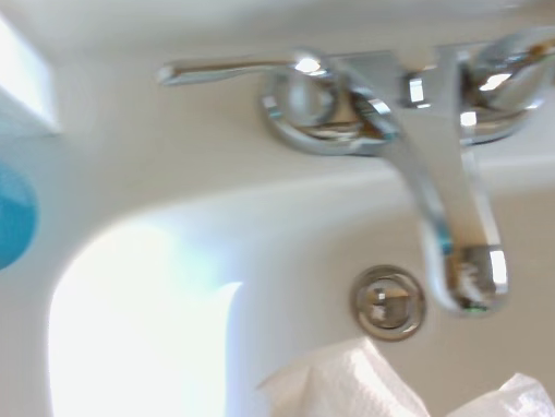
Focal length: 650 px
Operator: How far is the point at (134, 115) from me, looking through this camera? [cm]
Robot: 35.9 centimetres
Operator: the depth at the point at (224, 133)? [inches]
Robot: 14.2 inches
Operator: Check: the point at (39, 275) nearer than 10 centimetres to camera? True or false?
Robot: false
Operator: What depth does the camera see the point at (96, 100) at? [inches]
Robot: 14.2 inches
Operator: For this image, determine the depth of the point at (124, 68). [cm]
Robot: 36.5 centimetres
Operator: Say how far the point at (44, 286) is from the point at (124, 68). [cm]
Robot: 12.7 centimetres
